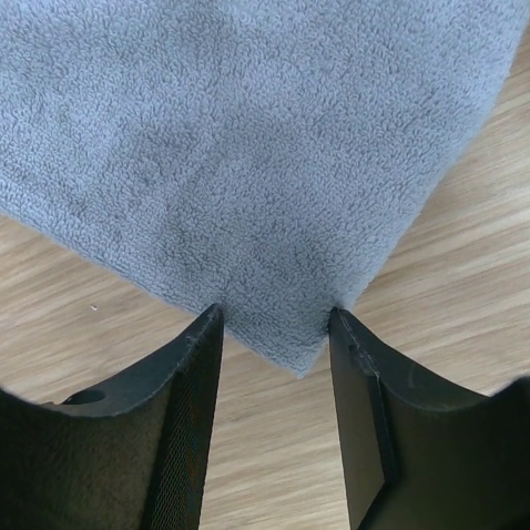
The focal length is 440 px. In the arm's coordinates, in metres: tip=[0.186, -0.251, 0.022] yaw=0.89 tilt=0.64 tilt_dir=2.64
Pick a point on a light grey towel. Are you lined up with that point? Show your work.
Light grey towel: at (240, 153)
Going straight down, the gripper lands at: (281, 315)
Offset right in the image ≈ -0.012 m
Offset up in the image ≈ 0.056 m
Image right, in the arm's axes = (cos(yaw), sin(yaw)) = (cos(0.89), sin(0.89)) = (0.629, 0.777)
Image up, in the arm's axes = (-sin(yaw), cos(yaw)) = (-0.777, 0.629)
Move = offset right · image right + offset up · image up = -0.012 · (0.629, 0.777) + 0.056 · (-0.777, 0.629) = (-0.051, 0.026) m
New position = tip + move = (0.186, -0.251) + (-0.051, 0.026) = (0.135, -0.225) m
Length of the move = √((-0.051)² + 0.026²) = 0.057 m
Lined up (within 0.02 m)? 0.057 ≥ 0.02, so no
